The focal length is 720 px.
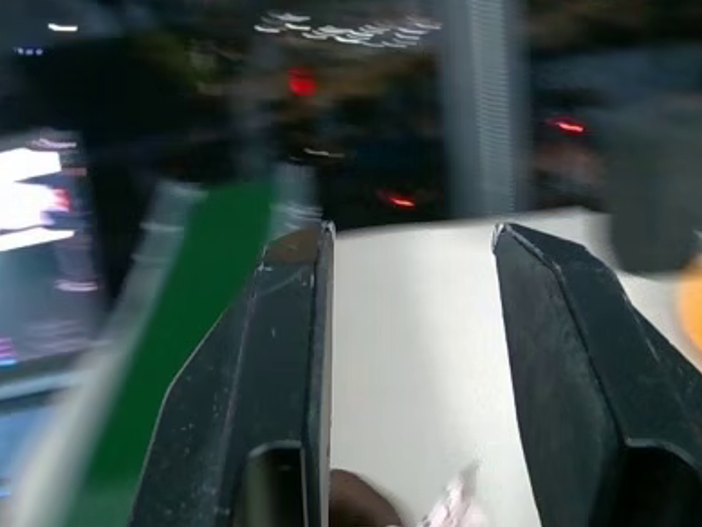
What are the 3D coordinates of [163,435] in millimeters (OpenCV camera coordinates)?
(-17, 16, 66)

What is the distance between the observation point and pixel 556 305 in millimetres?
77

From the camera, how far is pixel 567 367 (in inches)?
2.87

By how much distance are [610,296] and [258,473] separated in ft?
0.134

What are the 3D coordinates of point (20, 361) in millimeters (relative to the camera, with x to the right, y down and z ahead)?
(-279, 83, 606)

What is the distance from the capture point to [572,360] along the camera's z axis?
0.072 metres

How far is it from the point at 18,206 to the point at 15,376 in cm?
14.4

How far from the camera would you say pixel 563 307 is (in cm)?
7.6

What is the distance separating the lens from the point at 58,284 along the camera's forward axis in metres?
0.601

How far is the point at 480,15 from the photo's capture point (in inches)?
29.96

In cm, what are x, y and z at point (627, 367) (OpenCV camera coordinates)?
(2.6, 1.0, 6.8)

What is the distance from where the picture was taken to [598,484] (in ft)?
0.216

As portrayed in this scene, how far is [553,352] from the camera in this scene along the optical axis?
77 millimetres

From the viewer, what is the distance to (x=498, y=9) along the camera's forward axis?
0.751 m
